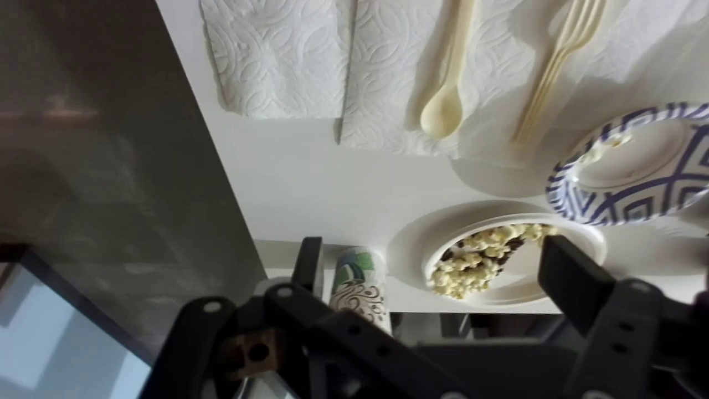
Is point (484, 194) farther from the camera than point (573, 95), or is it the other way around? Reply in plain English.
Point (484, 194) is the farther one.

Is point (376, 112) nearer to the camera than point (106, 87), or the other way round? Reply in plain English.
point (376, 112)

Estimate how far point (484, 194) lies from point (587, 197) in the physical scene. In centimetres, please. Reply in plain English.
Around 10.2 cm, point to point.

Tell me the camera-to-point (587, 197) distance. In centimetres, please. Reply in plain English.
That's 41.8 cm.

